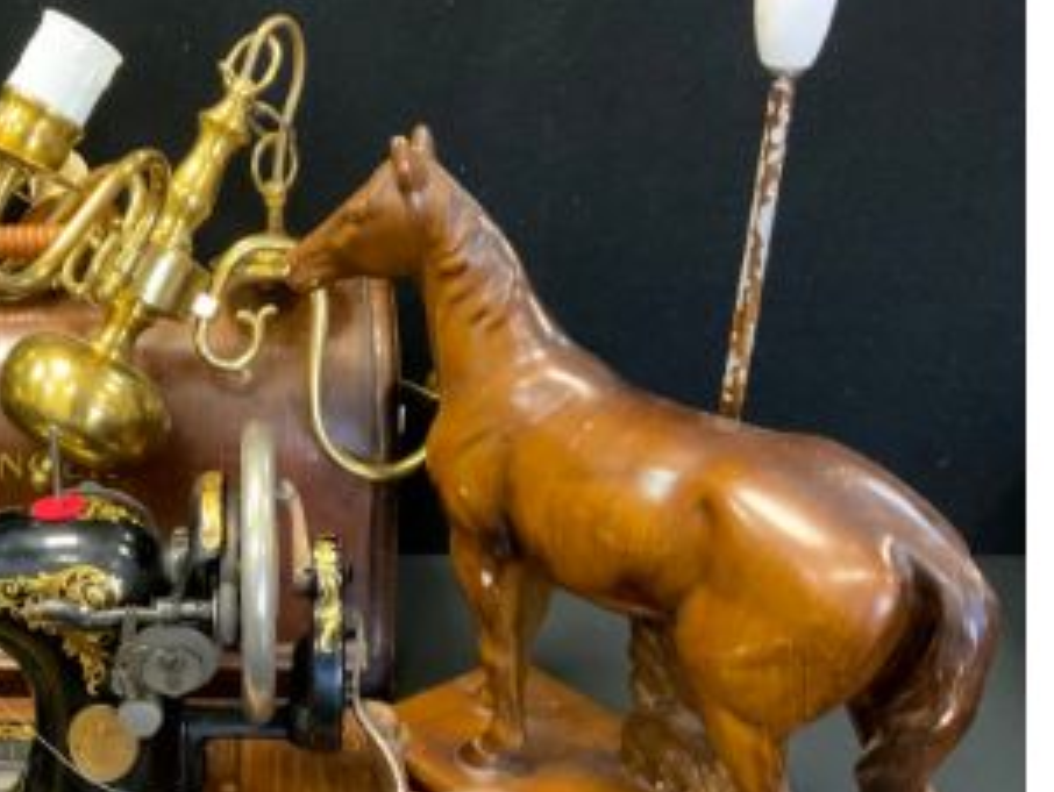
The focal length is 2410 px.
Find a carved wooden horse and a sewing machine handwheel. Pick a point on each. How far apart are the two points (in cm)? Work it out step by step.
Carved wooden horse: at (682, 546), depth ≈ 108.1 cm
Sewing machine handwheel: at (256, 570), depth ≈ 99.9 cm
Difference in the image plane ≈ 19.2 cm
Depth difference = 108.1 - 99.9 = 8.2 cm
Distance = √(difference in the image plane² + depth difference²) = √(19.2² + 8.2²) = 20.9 cm
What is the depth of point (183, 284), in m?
1.200
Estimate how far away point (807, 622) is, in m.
1.037
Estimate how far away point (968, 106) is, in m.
1.391
